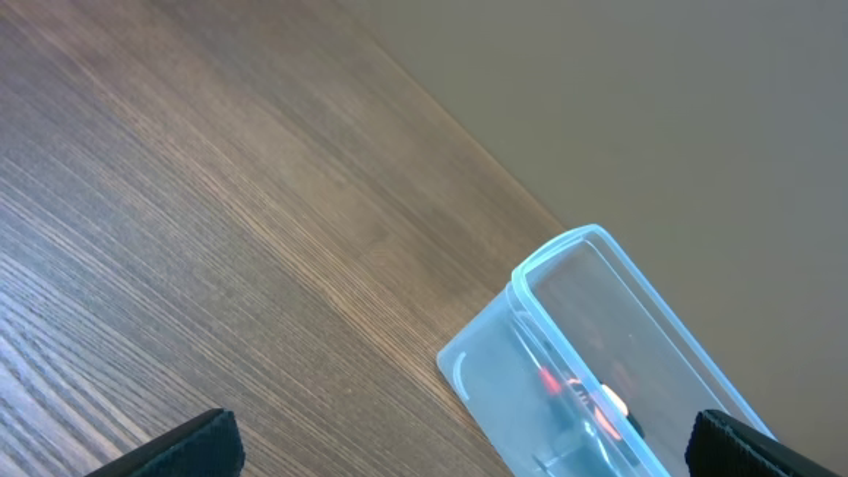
> Which side would I find the container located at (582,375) on relative to my fingers, left or right?
Right
> Distance the end effector must still advance to draw even with the container? (in inches)
Around 5.1 in
